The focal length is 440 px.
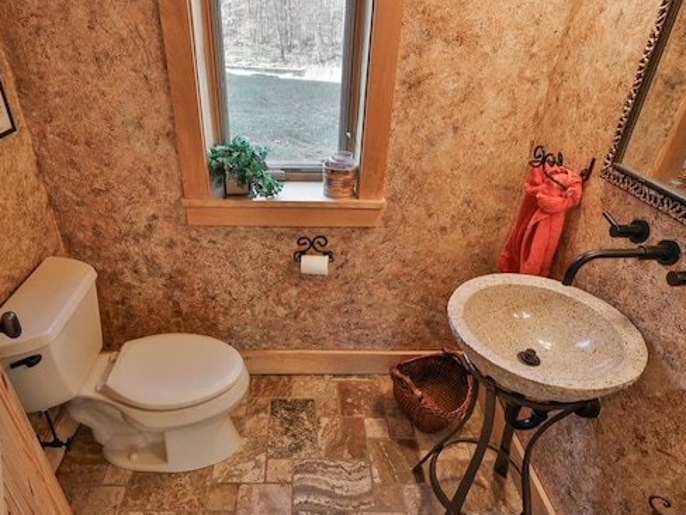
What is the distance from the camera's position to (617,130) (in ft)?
4.26

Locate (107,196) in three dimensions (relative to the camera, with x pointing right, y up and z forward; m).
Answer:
(-0.89, 0.23, 1.61)

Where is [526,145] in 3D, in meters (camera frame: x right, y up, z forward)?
(0.67, 0.41, 1.70)

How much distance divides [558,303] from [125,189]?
5.00 feet

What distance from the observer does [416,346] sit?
2.13 metres

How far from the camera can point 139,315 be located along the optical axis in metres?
1.88

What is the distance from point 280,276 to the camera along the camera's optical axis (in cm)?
187

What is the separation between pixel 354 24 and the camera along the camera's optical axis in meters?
1.62

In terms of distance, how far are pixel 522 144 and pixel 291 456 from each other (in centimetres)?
150

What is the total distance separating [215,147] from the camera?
5.59 feet

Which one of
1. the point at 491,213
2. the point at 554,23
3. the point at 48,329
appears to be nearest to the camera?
the point at 48,329

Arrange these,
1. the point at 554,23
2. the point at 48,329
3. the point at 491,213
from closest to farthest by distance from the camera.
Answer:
the point at 48,329, the point at 554,23, the point at 491,213

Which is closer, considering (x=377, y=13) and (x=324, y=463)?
(x=377, y=13)

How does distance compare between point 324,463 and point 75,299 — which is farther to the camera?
point 324,463

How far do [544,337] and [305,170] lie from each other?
108 centimetres

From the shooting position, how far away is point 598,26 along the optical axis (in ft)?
4.56

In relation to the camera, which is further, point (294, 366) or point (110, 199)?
point (294, 366)

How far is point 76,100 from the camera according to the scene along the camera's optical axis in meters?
1.44

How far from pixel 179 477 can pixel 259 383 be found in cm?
56

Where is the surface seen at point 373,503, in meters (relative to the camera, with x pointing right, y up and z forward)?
(0.11, -0.91, 1.63)

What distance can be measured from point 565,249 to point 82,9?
1.74 m

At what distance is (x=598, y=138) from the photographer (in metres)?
1.39

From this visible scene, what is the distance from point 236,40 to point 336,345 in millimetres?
1353
